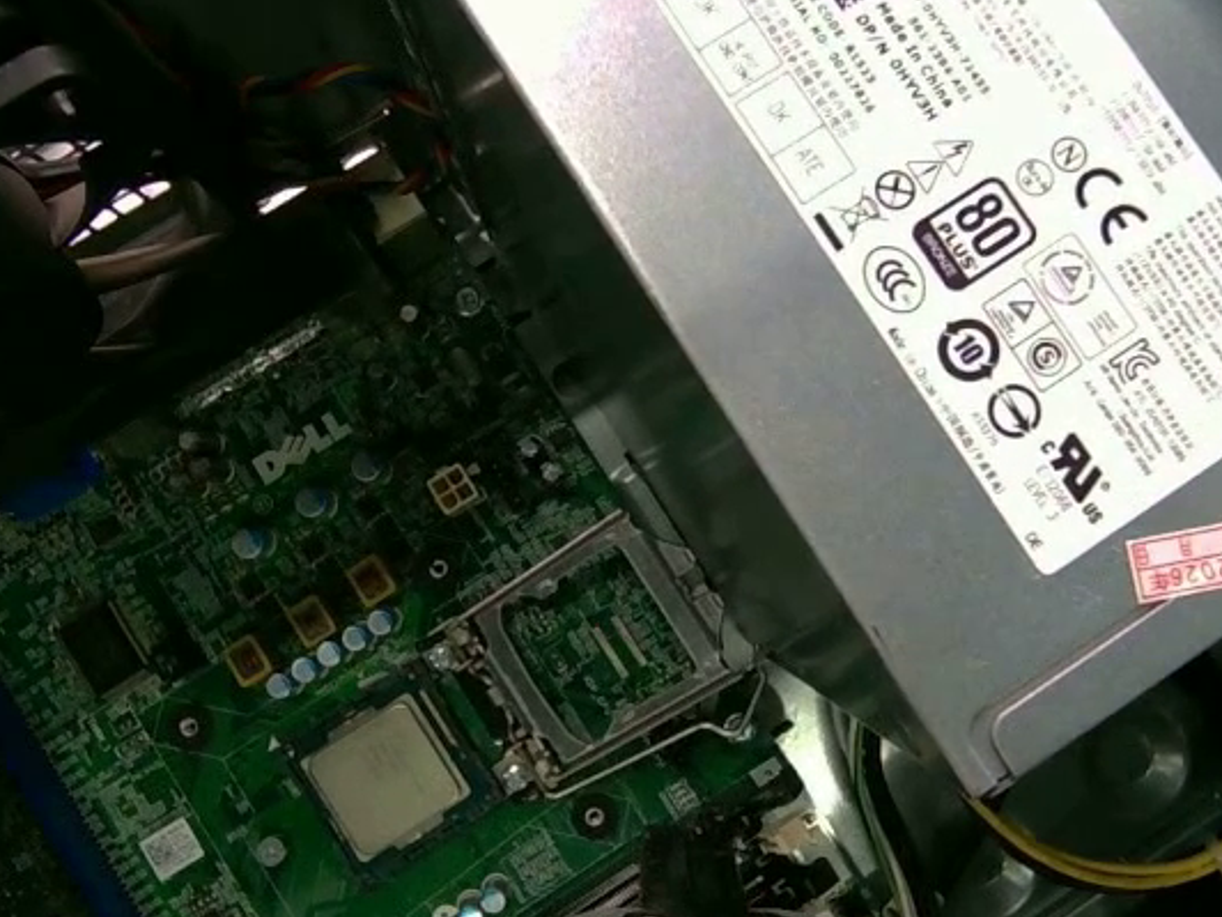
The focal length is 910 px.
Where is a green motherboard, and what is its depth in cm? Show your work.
Location: (347, 649)
Edges: (88, 833), (621, 507)
Apparent size = √((621 - 88)² + (833 - 507)²) = 625 px
Actual size ≈ 15.9 cm
Distance = focal length × actual size / apparent size = 910 × 15.9 / 625 = 23.2 cm
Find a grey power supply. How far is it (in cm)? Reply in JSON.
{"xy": [949, 235], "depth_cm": 10.0}
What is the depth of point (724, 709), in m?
0.237
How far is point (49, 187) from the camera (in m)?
0.151
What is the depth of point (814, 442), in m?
0.098
